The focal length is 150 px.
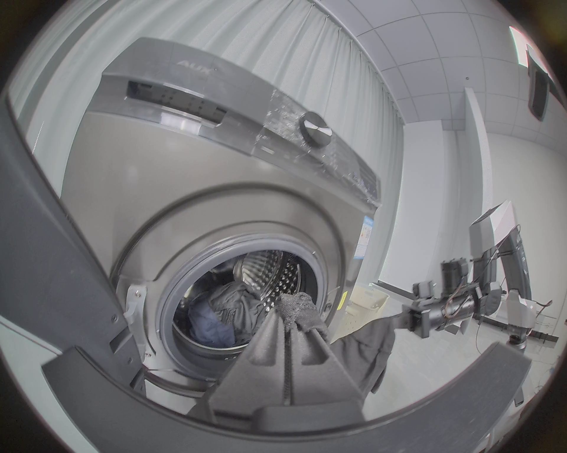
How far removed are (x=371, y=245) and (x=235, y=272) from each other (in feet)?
5.733

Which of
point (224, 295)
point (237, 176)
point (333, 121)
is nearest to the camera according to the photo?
point (237, 176)

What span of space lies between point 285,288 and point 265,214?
0.986 feet

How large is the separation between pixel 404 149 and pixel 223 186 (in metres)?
3.182

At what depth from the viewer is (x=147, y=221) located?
0.422ft

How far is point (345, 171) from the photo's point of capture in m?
0.267

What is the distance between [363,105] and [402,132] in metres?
1.695

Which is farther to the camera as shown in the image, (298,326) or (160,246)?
(160,246)

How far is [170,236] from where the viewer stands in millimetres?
150

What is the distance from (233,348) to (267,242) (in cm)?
30.9

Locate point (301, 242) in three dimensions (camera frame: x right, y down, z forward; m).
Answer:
(0.031, 0.029, 0.261)

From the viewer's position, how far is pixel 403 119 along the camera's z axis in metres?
2.008

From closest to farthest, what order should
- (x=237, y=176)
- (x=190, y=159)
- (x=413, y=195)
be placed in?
1. (x=190, y=159)
2. (x=237, y=176)
3. (x=413, y=195)

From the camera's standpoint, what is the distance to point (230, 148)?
15.9cm

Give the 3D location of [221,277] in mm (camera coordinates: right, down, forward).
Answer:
(-201, 168, 464)

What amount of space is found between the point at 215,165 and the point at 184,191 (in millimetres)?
44

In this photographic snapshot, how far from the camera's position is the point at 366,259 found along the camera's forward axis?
1.686 metres

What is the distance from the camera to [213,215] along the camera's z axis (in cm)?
17.5

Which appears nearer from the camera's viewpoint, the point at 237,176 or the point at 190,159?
the point at 190,159

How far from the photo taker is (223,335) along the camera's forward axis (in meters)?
0.331

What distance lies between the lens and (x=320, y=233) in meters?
0.283

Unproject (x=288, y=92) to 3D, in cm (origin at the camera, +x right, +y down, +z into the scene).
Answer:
(3.2, -81.3, 75.4)

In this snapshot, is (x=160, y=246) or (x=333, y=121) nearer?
(x=160, y=246)
